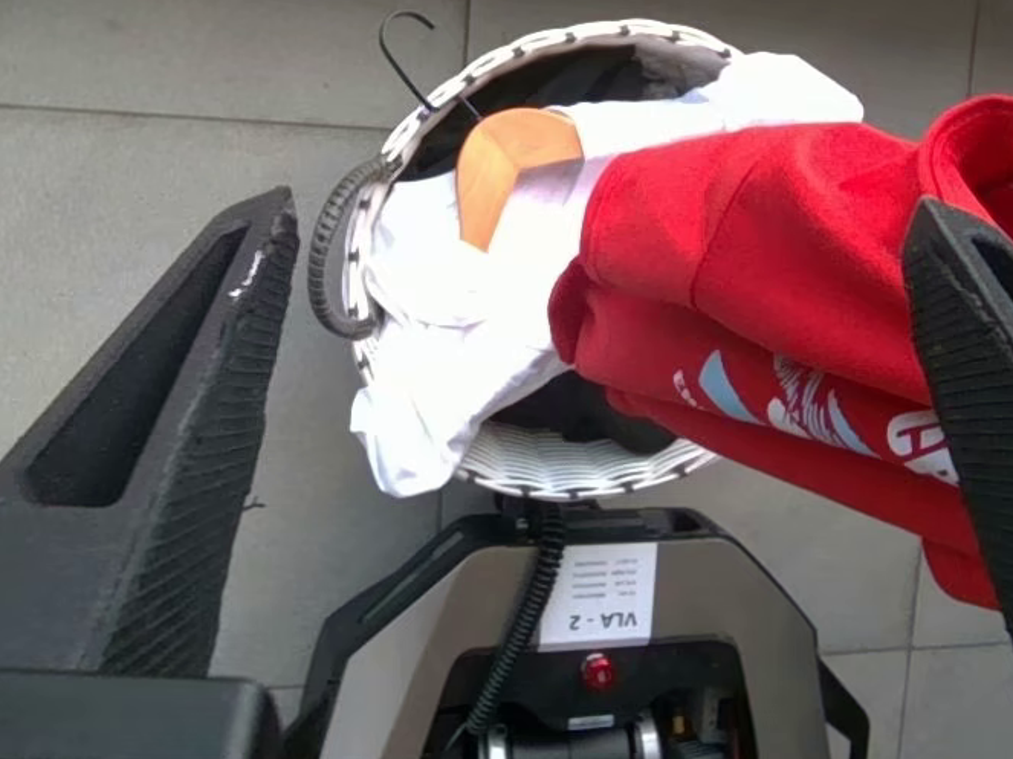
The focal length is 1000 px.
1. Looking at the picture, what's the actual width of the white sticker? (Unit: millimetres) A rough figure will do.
97 mm
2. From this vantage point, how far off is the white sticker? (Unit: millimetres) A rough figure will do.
891 mm
